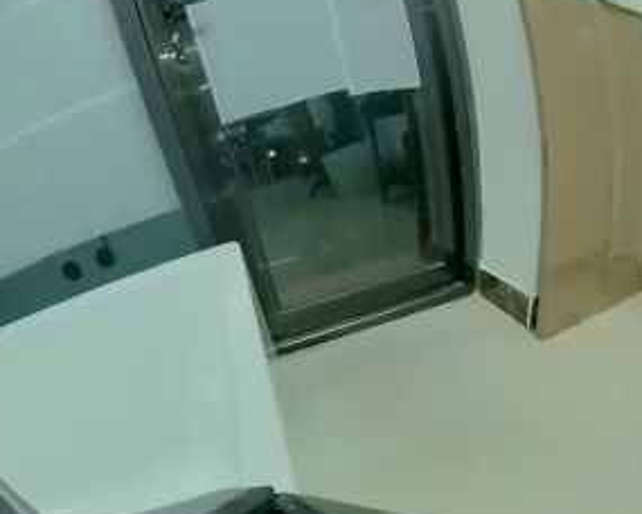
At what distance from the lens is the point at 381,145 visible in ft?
3.73

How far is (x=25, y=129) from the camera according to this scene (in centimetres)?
84.2

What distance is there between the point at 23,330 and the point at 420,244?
48.83 inches

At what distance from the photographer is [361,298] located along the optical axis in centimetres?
126.2

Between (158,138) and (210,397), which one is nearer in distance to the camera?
(210,397)

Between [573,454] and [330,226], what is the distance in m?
0.96

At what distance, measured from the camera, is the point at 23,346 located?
52.2 centimetres

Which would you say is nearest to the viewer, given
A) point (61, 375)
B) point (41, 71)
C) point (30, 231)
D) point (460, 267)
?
point (61, 375)

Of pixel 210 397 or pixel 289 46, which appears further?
pixel 289 46

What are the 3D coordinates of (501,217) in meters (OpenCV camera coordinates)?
(0.614, -0.149, 1.134)

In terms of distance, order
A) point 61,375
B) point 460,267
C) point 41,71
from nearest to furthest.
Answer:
point 61,375 → point 41,71 → point 460,267

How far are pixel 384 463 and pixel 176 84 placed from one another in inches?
45.98

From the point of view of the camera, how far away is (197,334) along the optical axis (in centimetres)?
60.2

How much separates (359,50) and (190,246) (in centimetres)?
82.5

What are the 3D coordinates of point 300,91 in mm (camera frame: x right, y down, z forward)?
(-54, -505, 1022)

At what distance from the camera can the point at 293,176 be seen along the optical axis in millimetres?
1098

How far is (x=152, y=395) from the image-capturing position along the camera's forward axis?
594mm

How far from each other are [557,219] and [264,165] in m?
0.89

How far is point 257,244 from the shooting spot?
3.698 feet

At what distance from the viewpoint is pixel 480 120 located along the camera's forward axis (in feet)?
3.60

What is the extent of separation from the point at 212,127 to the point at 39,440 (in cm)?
95.5

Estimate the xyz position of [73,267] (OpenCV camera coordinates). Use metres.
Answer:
(-0.843, 0.005, 1.002)

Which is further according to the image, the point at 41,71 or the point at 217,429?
the point at 41,71
